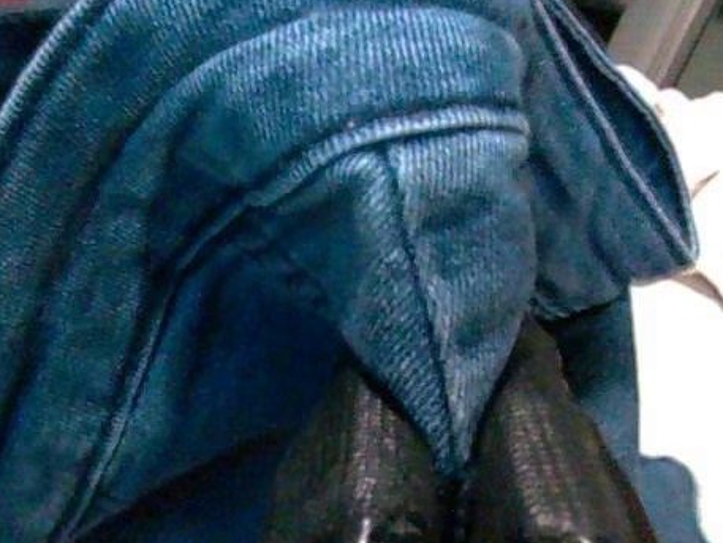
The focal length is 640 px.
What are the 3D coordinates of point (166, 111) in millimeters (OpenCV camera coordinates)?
(-25, -20, 81)

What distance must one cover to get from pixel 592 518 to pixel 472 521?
0.013 meters

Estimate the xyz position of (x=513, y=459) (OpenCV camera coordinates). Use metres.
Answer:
(0.015, 0.019, 0.062)

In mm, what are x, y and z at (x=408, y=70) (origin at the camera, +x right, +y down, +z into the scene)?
(5, -23, 71)

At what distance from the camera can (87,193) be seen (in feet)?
0.287

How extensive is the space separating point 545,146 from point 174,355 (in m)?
0.072

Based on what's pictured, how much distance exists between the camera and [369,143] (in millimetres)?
69

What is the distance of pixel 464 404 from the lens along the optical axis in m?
0.067

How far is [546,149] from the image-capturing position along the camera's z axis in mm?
108

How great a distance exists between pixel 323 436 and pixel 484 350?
1.9cm

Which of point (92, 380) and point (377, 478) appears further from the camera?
point (92, 380)

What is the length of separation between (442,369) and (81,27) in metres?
0.058

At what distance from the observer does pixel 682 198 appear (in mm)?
113

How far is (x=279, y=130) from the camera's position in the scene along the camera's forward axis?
0.248 feet

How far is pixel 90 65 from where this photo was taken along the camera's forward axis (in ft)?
0.254

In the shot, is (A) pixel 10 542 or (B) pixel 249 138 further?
(A) pixel 10 542

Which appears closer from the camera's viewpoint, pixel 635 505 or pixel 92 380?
pixel 635 505

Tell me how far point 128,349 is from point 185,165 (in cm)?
3.5

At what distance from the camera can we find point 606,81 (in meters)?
0.108

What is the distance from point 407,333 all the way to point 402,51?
32mm

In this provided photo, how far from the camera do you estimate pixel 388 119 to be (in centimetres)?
7.0
